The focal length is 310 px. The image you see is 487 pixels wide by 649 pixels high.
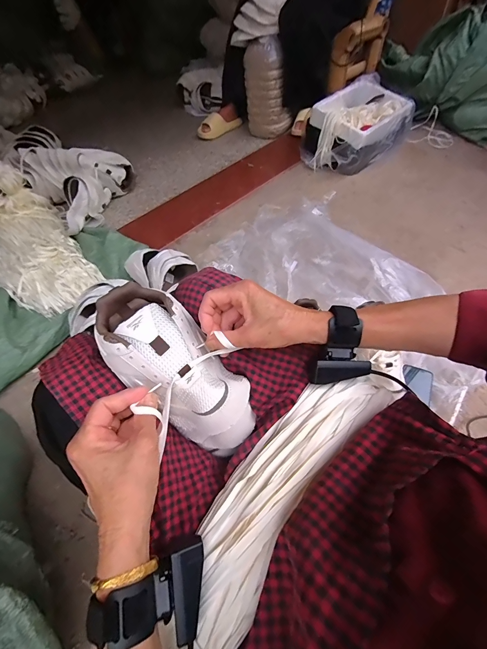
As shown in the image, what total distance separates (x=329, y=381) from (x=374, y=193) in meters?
1.027

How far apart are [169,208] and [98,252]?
11.66 inches

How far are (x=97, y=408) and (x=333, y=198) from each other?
108.4 centimetres

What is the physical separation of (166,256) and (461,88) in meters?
1.323

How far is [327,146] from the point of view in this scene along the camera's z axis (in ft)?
3.733

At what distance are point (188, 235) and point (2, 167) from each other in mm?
680

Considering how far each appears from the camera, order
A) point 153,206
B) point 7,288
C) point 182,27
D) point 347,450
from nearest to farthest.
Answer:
point 347,450, point 7,288, point 153,206, point 182,27

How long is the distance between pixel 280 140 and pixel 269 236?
0.618m

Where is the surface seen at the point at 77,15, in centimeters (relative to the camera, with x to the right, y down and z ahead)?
(-99.6, -185.8, 183.6)

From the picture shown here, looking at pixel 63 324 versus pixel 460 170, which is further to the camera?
pixel 460 170

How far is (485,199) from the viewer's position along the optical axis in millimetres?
1122

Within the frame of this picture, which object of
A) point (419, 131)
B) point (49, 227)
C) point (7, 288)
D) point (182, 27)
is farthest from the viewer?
point (182, 27)

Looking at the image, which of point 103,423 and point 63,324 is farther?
point 63,324

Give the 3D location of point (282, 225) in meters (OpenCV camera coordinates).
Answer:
(0.131, -0.332, 1.022)

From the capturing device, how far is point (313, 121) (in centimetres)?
115.7

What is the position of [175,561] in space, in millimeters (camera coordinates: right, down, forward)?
(-57, 201, 259)

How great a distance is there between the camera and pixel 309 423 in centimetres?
33.3

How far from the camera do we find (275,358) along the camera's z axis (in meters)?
0.386

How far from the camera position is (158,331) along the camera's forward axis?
35.9 centimetres

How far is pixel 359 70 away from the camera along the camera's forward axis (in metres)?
1.310

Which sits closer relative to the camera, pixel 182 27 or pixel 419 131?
pixel 419 131

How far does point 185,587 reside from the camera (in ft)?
0.847

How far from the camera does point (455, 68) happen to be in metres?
1.128
